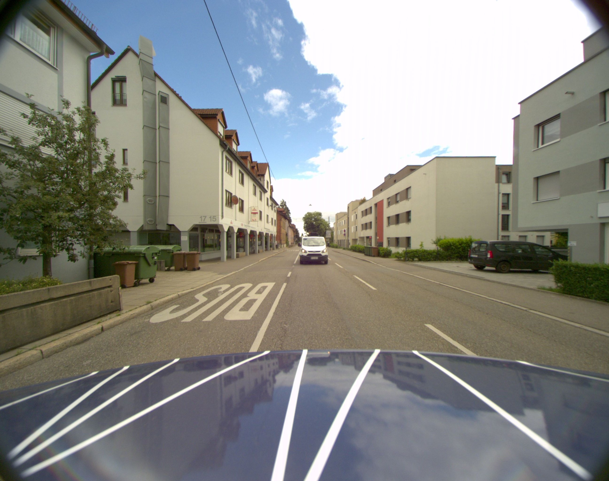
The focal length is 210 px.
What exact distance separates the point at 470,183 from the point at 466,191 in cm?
84

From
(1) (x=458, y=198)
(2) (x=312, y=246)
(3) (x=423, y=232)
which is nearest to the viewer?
(2) (x=312, y=246)

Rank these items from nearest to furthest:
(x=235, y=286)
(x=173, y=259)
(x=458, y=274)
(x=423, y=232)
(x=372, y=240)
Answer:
(x=235, y=286) → (x=458, y=274) → (x=173, y=259) → (x=423, y=232) → (x=372, y=240)

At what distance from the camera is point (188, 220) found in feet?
52.2

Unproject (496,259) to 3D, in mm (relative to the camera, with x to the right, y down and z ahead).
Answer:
(9422, 812, 10550)

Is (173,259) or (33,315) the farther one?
(173,259)

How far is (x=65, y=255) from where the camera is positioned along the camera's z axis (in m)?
5.90

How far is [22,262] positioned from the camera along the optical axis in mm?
5088

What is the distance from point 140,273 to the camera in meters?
7.54

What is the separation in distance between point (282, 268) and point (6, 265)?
10.6 meters

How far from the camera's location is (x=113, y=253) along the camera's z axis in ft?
24.3

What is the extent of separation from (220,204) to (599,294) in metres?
18.1

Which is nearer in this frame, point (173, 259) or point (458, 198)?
point (173, 259)

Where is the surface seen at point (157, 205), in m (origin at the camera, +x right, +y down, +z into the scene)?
(-11.04, -2.80, 15.95)

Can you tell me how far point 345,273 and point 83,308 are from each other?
31.8 feet

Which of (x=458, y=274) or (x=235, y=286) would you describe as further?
(x=458, y=274)

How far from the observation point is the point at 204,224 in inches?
628

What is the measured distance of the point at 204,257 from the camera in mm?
18730

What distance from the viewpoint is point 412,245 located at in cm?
2429

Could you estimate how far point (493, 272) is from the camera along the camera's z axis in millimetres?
11465

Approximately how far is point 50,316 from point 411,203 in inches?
1073

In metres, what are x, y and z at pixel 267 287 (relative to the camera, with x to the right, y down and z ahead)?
(-1.47, 1.69, 8.15)

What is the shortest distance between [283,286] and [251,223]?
700 inches
